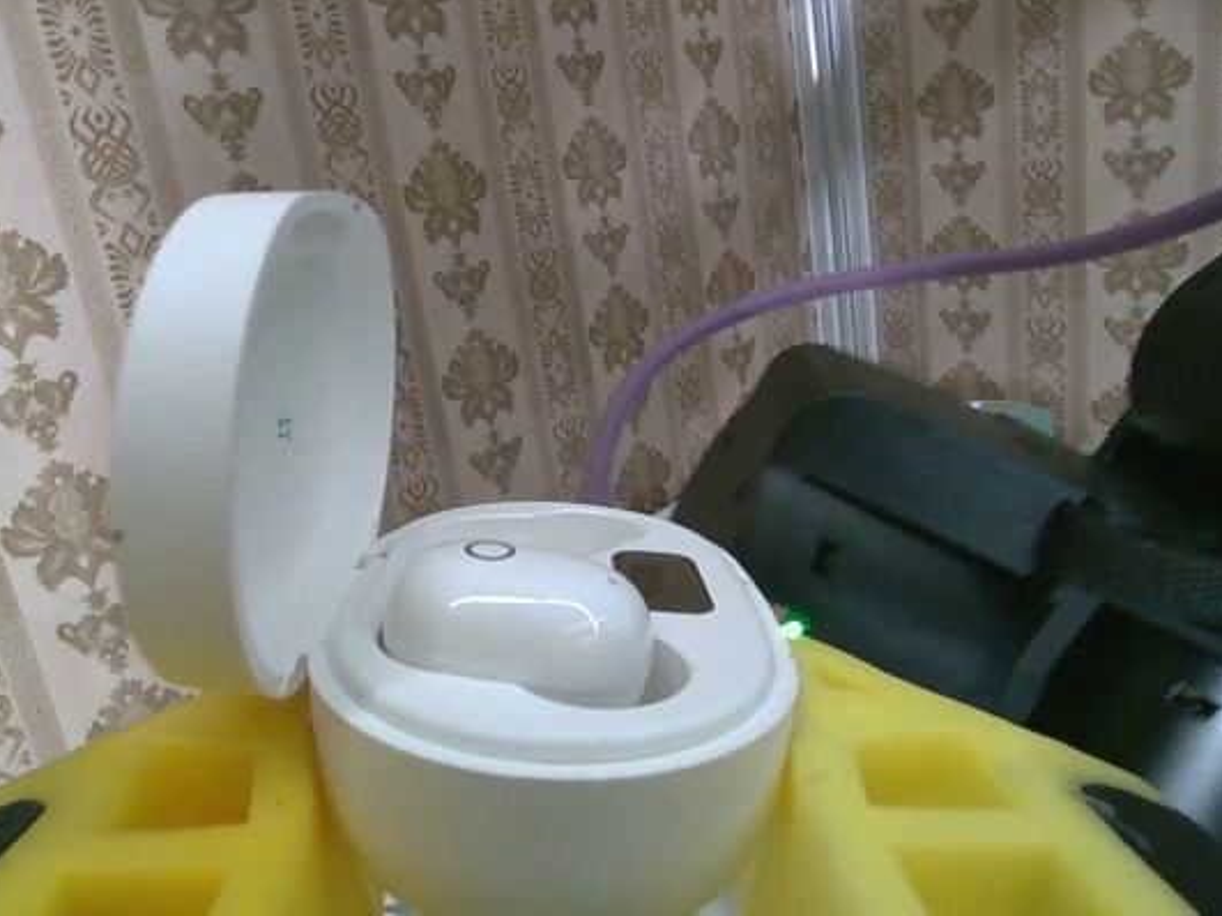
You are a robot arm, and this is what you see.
Estimate the distance between the camera and the seated earbud at pixel (516, 627). 0.064 m.
How long would the seated earbud at pixel (516, 627) be if I held it up to a ruler? 0.020 m.
camera to the charging case at pixel (544, 779) distance pls 0.055 m.
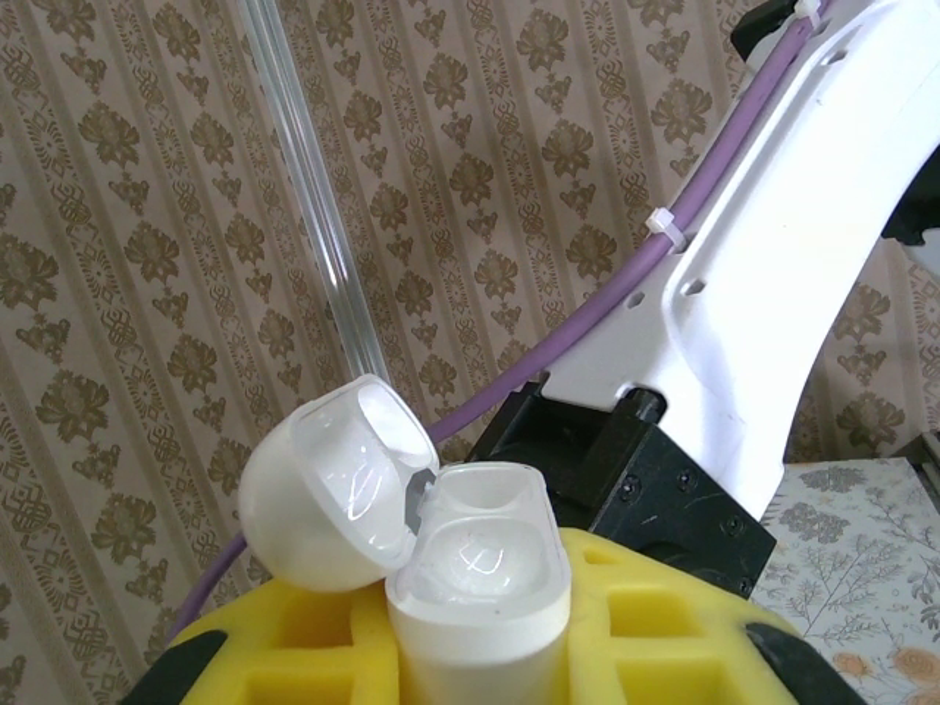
Estimate the distance between the camera and the lid at pixel (331, 492). 0.058 m.
camera to the white charging case at pixel (478, 588) distance pls 0.061 m.
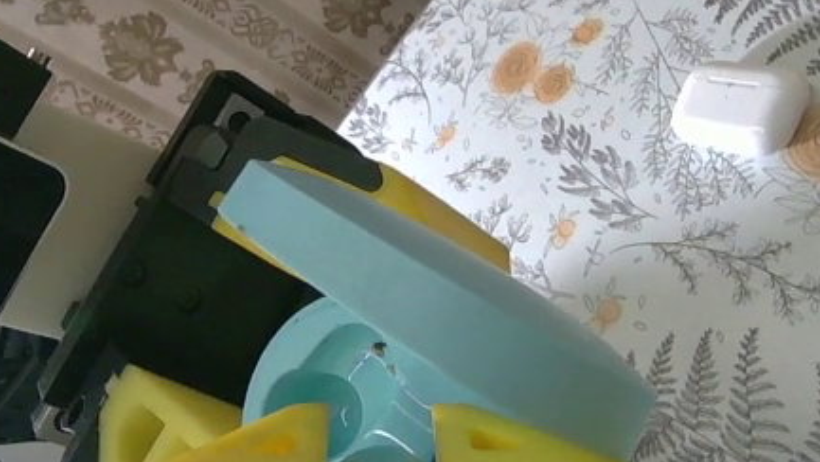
Estimate the distance between the camera and the small white box at pixel (741, 108). 0.342 m.
camera to the table at pixel (747, 332) distance pls 0.318 m.
